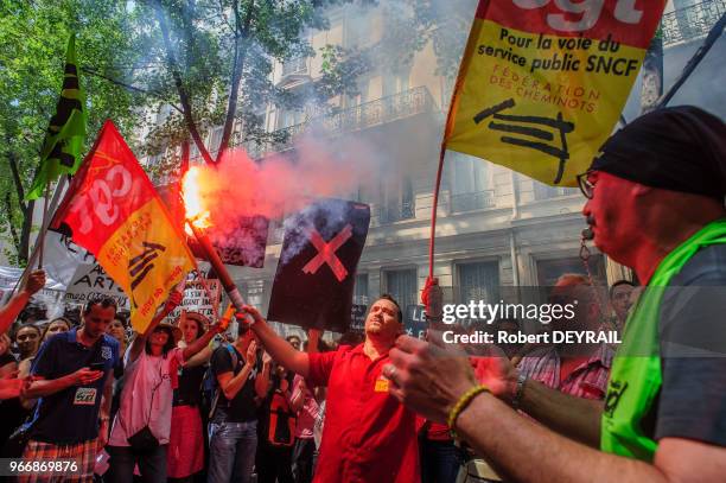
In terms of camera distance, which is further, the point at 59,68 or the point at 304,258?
the point at 59,68

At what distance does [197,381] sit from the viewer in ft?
16.5

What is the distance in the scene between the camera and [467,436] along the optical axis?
918mm

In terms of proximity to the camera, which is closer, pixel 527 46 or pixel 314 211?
pixel 527 46

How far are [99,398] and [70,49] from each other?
11.5ft

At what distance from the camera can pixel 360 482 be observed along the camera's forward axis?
2.61 meters

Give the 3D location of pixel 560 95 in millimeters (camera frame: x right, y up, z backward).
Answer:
(1293, 955, -2861)

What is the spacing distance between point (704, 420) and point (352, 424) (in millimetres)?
2323

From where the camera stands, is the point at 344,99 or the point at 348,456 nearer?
the point at 348,456

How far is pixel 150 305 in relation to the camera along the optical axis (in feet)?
12.5

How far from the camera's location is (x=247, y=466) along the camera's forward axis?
4.80 meters

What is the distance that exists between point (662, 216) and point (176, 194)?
357cm

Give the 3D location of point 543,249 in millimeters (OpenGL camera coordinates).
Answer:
(5144, -236, -12430)

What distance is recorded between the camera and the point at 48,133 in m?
4.41

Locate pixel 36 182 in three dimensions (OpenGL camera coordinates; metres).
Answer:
(-3.36, 0.61, -4.49)

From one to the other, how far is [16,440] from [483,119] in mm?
4431

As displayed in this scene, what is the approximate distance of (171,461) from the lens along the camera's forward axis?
14.9 feet

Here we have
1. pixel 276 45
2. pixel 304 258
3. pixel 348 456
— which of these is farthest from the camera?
pixel 276 45

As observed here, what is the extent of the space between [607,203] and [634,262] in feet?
0.56

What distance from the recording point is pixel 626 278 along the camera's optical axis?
7621 millimetres

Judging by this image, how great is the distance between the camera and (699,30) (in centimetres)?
1085

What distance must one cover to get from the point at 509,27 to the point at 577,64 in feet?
1.65

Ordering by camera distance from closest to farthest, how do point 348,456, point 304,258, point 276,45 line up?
point 348,456
point 304,258
point 276,45
